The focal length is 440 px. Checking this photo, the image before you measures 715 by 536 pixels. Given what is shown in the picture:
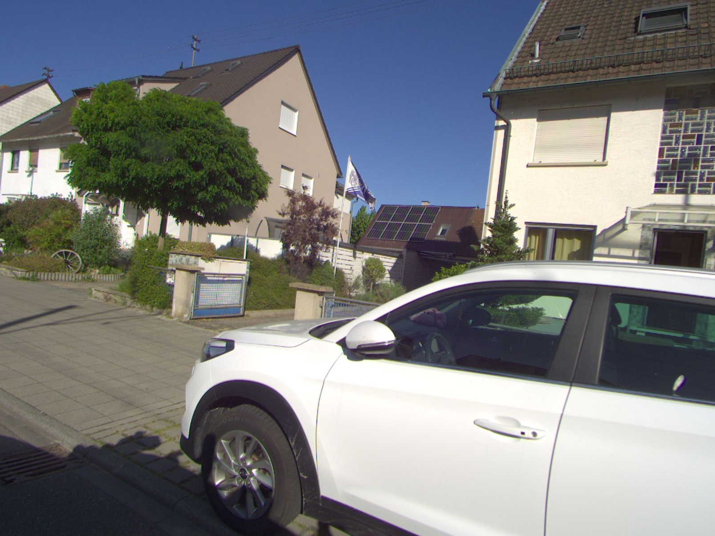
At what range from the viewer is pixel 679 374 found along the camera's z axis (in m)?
1.61

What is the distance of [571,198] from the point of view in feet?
34.5

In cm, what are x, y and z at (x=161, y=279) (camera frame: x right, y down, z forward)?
(-395, 22, 883)

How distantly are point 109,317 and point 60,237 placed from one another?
27.5 feet

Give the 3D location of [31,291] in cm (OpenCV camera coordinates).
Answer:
(-751, 52, 1003)

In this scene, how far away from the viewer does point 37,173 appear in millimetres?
23766

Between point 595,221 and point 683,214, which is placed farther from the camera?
point 595,221

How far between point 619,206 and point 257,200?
8324 millimetres

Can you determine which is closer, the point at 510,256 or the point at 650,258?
the point at 510,256

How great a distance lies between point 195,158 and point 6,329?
4.23 meters

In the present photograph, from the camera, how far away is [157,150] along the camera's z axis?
28.3ft

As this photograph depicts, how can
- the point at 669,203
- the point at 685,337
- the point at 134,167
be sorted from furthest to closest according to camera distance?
the point at 669,203 → the point at 134,167 → the point at 685,337

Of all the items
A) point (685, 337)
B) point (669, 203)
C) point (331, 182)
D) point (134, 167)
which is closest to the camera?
point (685, 337)

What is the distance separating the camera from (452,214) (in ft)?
96.2

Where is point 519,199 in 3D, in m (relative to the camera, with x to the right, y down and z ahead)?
(4.03, -1.64, 11.07)

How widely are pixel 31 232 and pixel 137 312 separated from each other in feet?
28.0

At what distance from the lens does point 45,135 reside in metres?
22.9

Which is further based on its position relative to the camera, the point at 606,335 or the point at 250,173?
the point at 250,173

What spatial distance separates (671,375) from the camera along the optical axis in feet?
5.43

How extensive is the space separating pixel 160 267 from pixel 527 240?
28.2 feet

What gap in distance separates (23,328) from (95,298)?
10.8 ft

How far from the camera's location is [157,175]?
8558 millimetres

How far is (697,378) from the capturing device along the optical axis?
161cm
